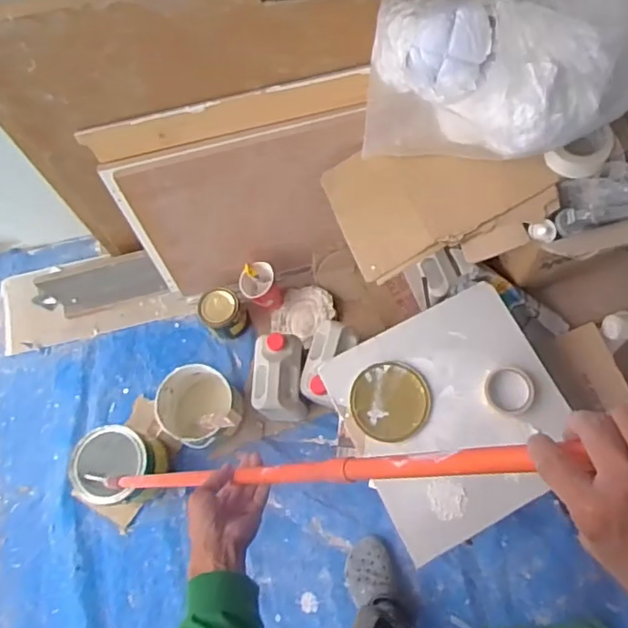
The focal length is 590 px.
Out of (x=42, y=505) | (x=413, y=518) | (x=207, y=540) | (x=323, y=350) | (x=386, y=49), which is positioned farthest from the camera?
(x=42, y=505)

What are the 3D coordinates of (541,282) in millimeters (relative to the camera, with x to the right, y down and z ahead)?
(505, -70, 1285)

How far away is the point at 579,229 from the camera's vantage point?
1051 mm

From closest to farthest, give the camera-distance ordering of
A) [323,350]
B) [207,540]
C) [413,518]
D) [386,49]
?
[207,540]
[386,49]
[413,518]
[323,350]

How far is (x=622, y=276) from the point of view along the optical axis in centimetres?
132.7

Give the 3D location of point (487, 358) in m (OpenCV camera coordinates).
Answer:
(0.357, 0.090, 1.200)

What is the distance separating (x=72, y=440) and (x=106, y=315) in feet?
1.073

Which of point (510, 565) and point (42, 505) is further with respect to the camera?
point (42, 505)

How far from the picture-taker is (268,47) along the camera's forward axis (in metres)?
1.076

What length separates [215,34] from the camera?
103.3 cm

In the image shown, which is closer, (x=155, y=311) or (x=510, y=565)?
(x=510, y=565)

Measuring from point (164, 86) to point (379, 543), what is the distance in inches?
43.16

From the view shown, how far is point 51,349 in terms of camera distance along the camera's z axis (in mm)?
1626

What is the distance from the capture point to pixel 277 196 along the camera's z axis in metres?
1.379

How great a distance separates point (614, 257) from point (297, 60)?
0.827 meters

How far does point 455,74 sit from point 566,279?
590 mm

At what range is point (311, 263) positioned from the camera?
1.568 metres

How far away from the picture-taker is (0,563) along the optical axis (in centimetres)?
144.2

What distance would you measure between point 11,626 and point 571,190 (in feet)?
5.046

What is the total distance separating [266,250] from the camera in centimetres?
149.0

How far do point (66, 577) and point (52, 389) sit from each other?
0.451 metres

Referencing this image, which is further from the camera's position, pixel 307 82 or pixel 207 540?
pixel 307 82

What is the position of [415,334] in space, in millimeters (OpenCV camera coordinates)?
(207, 41, 1193)
